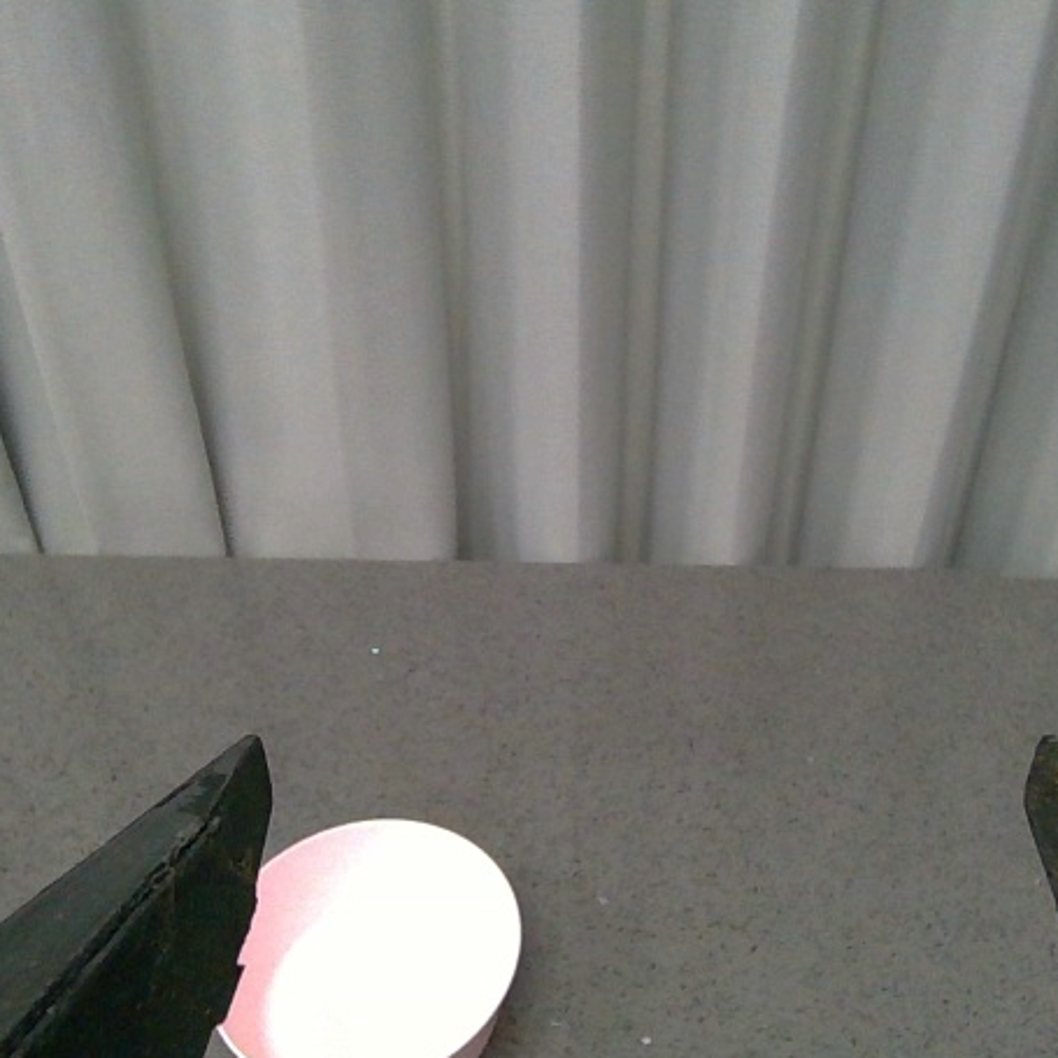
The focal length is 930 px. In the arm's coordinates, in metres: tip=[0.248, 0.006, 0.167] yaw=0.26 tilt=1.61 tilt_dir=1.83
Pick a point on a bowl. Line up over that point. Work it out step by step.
Bowl: pixel (373, 956)
Spot straight below the gripper: below the image
Error right in the image ≈ -0.095 m
Error up in the image ≈ 0.205 m
Image right, in the arm's axes = (cos(yaw), sin(yaw)) = (cos(0.26), sin(0.26)) = (0.966, 0.257)
Image up, in the arm's axes = (-sin(yaw), cos(yaw)) = (-0.257, 0.966)
Move = error right · image right + error up · image up = -0.095 · (0.966, 0.257) + 0.205 · (-0.257, 0.966) = (-0.144, 0.174) m
New position = tip + move = (0.248, 0.006) + (-0.144, 0.174) = (0.104, 0.180) m
Distance to move = √((-0.144)² + 0.174²) = 0.226 m
Lined up before moving (within 0.02 m)? 0.226 ≥ 0.02, so no
